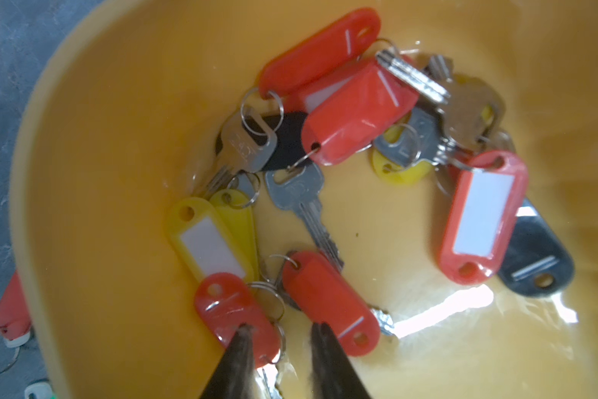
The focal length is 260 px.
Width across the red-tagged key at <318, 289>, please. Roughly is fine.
about 0.02 m
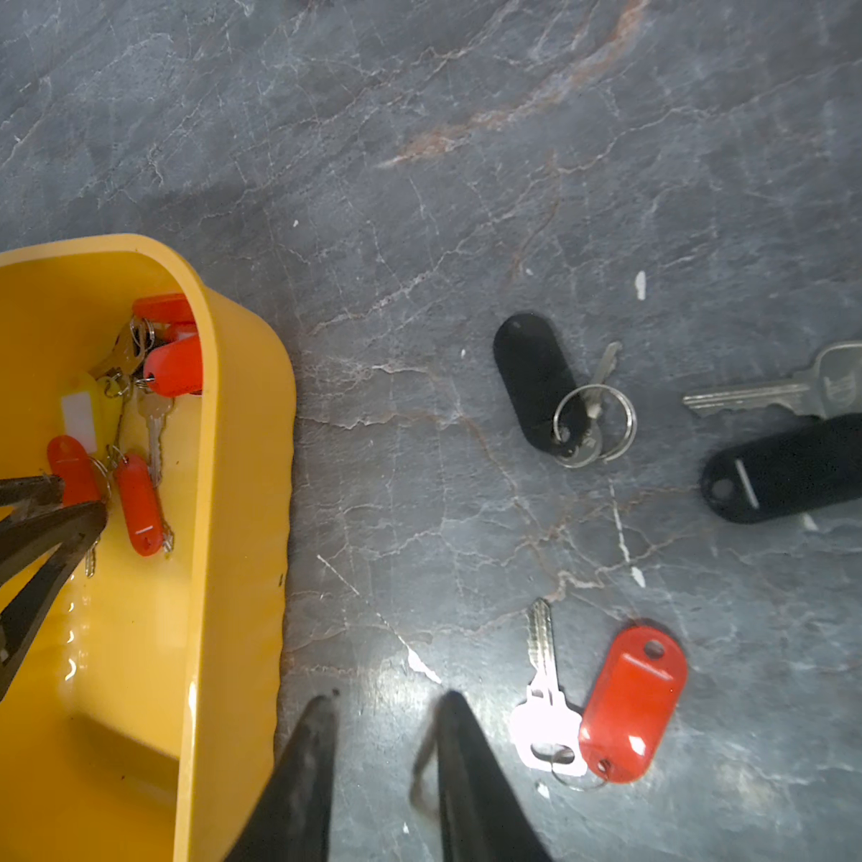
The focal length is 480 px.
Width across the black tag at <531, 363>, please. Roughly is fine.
about 0.02 m
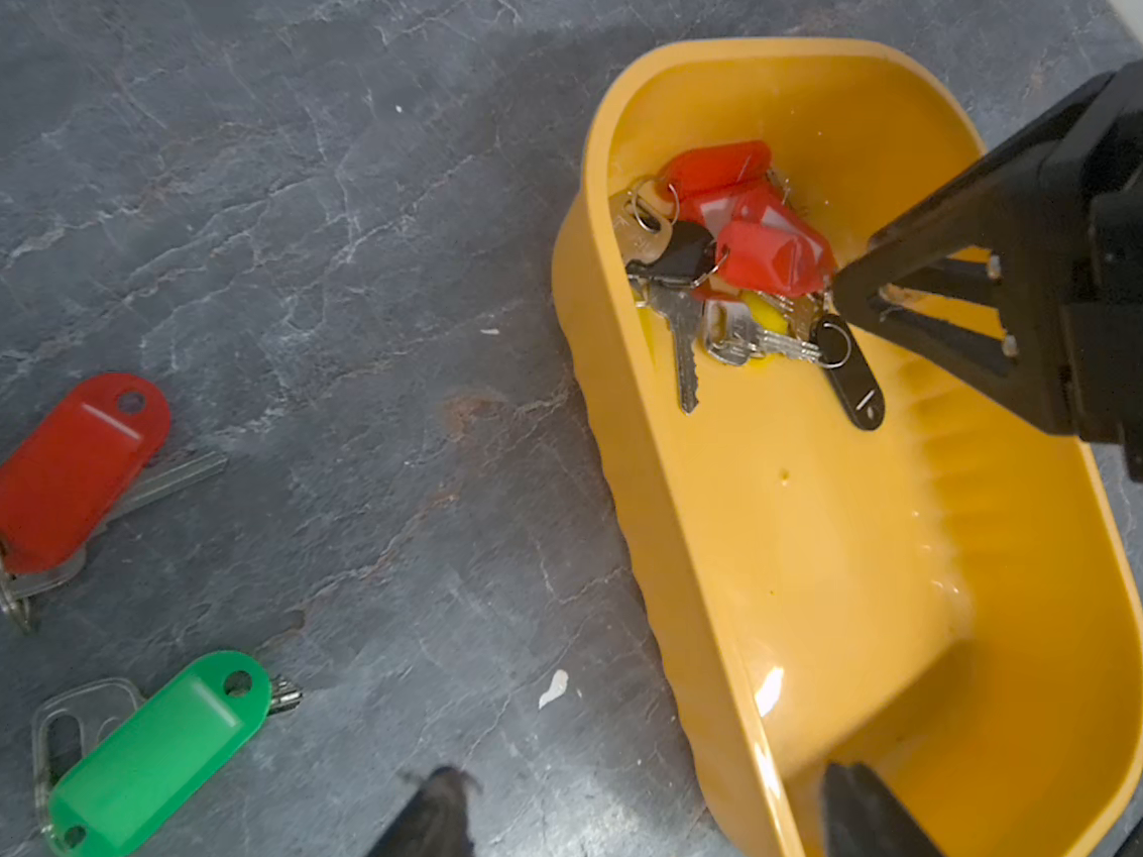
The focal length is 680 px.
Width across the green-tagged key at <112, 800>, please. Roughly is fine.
about 0.02 m
